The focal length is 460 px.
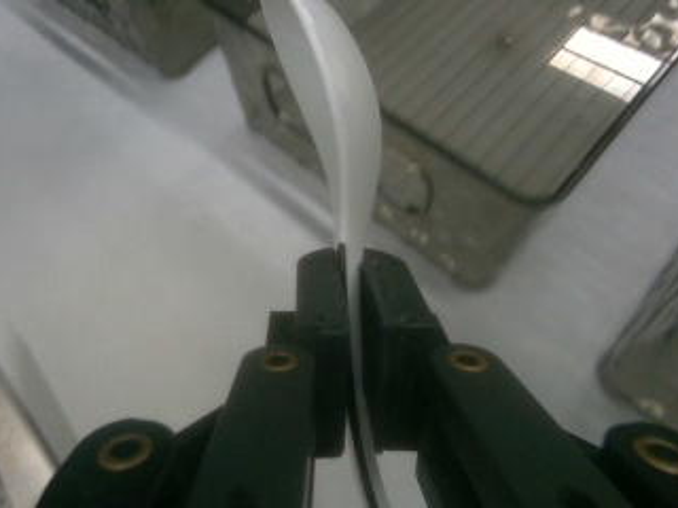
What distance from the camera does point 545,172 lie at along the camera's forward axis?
0.730 feet

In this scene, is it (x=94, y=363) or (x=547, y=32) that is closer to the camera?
(x=94, y=363)

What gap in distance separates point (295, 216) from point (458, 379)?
16.3cm

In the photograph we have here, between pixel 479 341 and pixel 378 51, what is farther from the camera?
pixel 378 51

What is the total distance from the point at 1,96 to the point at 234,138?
15.2 centimetres

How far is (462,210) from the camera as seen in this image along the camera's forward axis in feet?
0.512

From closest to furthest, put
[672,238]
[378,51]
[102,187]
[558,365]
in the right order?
[558,365]
[672,238]
[102,187]
[378,51]

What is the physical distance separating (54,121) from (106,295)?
0.388ft

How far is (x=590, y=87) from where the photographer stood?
9.52 inches

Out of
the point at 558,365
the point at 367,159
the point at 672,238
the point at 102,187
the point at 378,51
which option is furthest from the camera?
the point at 378,51

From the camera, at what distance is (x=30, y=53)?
0.274 m

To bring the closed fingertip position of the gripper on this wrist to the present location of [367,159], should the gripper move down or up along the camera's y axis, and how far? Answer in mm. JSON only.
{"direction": "up", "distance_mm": 26}

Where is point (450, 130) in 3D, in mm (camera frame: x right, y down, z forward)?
(55, -62, 235)

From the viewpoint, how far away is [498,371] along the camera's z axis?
2.69 inches

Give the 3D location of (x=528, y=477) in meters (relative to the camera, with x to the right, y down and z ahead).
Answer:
(0.020, 0.023, 0.049)

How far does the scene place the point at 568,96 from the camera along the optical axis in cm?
24.0

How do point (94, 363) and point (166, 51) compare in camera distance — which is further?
point (166, 51)

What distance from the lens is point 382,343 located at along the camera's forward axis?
2.95 inches

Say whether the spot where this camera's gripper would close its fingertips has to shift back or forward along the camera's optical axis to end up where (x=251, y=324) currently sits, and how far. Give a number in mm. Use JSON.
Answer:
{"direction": "forward", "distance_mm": 87}

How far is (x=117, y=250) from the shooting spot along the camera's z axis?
216mm

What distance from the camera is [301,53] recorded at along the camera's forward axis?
4.09 inches

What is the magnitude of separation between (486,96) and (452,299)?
11.3 cm

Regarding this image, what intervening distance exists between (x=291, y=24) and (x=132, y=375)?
15.7 cm

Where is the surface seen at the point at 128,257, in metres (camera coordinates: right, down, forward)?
(-0.102, 0.002, 0.215)

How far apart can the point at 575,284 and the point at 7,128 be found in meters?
0.307

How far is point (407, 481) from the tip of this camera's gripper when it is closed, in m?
0.101

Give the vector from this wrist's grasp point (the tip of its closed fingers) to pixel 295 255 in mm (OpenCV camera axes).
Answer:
(-21, -6, 100)
